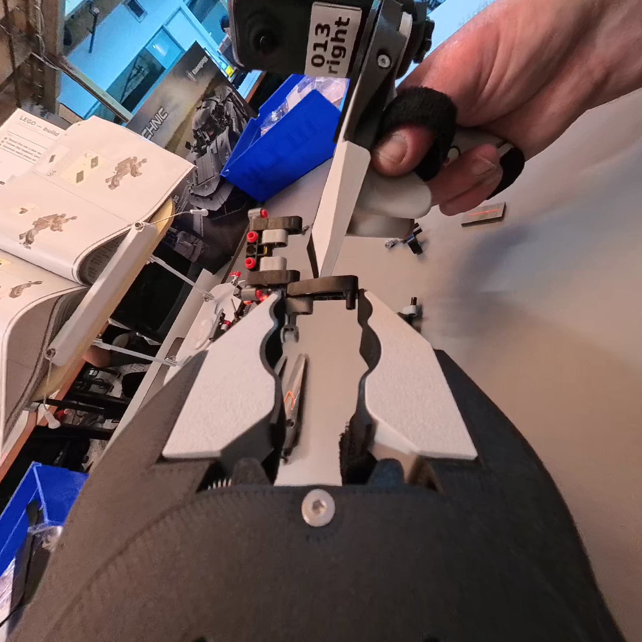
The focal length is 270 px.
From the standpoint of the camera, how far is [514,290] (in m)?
0.195

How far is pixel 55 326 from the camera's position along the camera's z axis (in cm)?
32.9

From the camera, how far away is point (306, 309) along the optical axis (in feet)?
0.447

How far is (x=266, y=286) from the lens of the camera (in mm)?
149

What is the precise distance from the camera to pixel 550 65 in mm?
134

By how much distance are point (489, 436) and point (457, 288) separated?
0.184 metres

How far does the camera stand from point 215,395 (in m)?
0.076

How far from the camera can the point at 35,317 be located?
1.013 feet

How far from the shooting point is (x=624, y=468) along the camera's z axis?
0.420ft

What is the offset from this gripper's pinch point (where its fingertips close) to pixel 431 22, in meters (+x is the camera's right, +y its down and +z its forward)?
(0.071, -0.177, 0.022)

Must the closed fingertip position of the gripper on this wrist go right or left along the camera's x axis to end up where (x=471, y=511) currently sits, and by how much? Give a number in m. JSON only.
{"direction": "right", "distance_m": 0.029}

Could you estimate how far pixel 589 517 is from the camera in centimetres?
12.8

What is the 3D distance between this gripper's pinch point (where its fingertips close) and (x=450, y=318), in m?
0.123

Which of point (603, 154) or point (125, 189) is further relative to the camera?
point (125, 189)

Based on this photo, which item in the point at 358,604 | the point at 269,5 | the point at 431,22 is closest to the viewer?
the point at 358,604

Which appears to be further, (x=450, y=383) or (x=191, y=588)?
(x=450, y=383)

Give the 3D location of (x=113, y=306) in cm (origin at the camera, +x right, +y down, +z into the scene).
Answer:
(-28.4, -1.9, 36.8)

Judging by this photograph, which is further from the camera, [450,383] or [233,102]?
[233,102]

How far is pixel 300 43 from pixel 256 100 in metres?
2.642

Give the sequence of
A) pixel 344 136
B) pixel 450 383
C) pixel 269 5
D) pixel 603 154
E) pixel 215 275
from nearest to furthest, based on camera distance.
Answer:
1. pixel 450 383
2. pixel 344 136
3. pixel 269 5
4. pixel 603 154
5. pixel 215 275

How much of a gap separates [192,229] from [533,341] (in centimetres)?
56.9

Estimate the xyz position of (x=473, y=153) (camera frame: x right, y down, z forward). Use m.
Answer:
(0.089, -0.097, 0.157)

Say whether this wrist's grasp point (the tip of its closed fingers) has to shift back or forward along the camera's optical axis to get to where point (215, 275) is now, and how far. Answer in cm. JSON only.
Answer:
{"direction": "forward", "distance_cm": 46.8}

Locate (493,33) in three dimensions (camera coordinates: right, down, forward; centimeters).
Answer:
(8.3, -13.9, 13.0)

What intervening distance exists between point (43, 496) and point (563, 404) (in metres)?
0.555

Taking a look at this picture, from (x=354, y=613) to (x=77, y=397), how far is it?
82.75 inches

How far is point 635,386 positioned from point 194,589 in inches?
8.04
